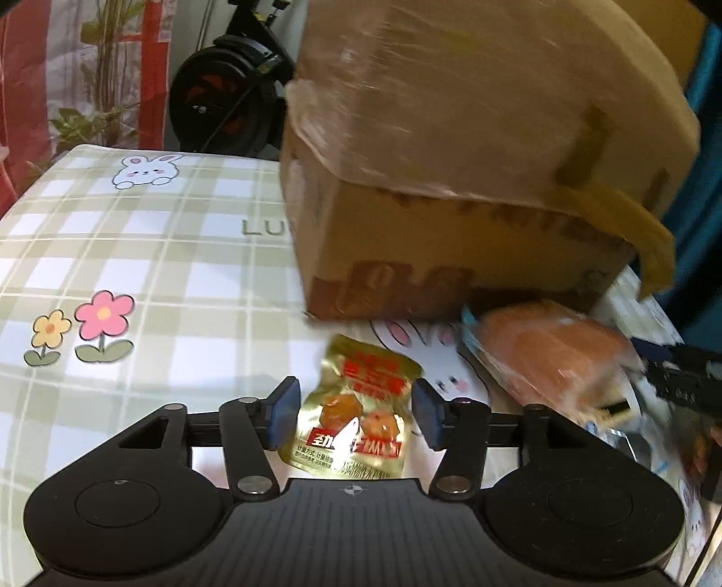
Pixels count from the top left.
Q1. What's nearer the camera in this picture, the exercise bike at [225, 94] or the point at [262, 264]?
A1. the point at [262, 264]

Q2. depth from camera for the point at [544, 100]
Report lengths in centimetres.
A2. 11.4 cm

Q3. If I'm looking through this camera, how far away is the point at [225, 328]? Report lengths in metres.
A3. 0.190 m

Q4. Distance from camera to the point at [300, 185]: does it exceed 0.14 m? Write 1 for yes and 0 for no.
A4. 1

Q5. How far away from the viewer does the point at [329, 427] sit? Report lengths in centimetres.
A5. 16.7 cm

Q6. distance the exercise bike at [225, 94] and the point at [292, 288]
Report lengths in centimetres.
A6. 106.3 cm

